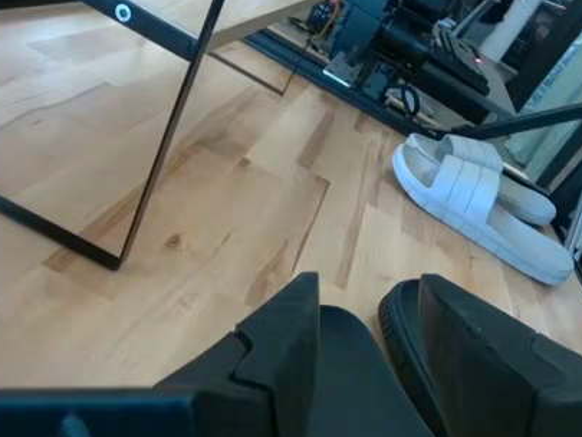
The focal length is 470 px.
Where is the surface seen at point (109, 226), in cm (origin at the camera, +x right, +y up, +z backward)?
(-11.9, -0.5, -31.9)

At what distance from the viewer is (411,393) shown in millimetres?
313

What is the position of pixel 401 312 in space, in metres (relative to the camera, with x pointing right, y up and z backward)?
(0.086, -0.073, -0.355)

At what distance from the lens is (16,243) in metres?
0.283

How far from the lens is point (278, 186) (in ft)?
1.475

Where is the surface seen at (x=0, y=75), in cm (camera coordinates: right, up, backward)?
(-23.2, 11.5, -38.9)

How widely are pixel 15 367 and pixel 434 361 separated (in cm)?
21.6

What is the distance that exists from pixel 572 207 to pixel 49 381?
30.16 inches

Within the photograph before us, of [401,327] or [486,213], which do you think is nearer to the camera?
[401,327]

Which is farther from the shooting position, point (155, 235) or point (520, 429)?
point (155, 235)

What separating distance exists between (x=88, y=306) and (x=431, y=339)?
0.754ft

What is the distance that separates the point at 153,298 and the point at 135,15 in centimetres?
16.2

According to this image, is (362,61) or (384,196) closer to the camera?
(384,196)

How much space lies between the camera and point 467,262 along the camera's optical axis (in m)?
0.487

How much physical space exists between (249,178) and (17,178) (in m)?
0.185

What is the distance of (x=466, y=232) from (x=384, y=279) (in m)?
0.191

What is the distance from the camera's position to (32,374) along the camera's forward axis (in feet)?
0.764

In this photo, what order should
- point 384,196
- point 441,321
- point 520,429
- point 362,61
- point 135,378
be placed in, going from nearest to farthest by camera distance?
point 520,429, point 441,321, point 135,378, point 384,196, point 362,61

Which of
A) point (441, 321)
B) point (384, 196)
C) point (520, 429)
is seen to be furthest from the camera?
point (384, 196)

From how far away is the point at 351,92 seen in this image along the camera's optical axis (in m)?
0.725

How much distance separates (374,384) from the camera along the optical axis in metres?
0.305

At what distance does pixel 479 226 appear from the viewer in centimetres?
53.9

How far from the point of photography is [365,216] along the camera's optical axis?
0.475 meters
